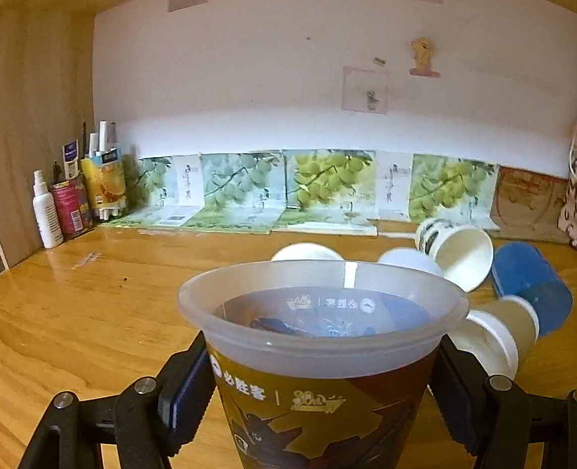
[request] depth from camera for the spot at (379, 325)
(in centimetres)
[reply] 11.2
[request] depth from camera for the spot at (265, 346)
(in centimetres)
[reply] 6.3
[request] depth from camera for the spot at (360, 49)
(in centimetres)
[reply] 40.7
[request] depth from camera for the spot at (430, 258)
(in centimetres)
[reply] 24.8
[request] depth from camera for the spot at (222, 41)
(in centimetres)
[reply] 44.1
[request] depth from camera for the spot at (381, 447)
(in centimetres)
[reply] 7.1
